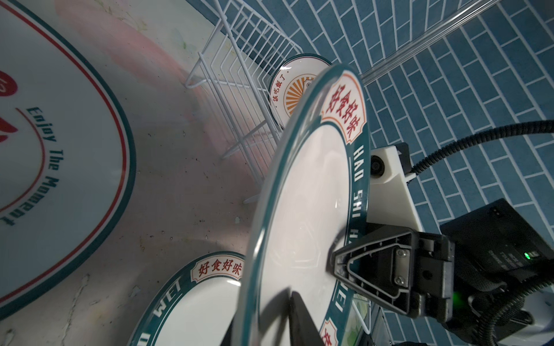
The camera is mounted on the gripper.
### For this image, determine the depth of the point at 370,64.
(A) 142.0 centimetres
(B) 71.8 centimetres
(B)

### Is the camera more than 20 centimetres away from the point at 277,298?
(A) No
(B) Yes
(A)

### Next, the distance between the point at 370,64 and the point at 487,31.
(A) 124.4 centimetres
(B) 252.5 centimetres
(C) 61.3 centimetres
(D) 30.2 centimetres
(D)

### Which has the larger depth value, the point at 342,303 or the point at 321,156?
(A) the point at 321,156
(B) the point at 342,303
(B)

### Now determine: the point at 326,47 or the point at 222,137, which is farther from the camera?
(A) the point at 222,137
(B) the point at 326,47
(B)

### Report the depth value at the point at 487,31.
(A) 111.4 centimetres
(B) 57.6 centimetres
(B)

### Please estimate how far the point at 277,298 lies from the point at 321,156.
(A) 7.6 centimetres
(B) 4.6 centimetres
(A)

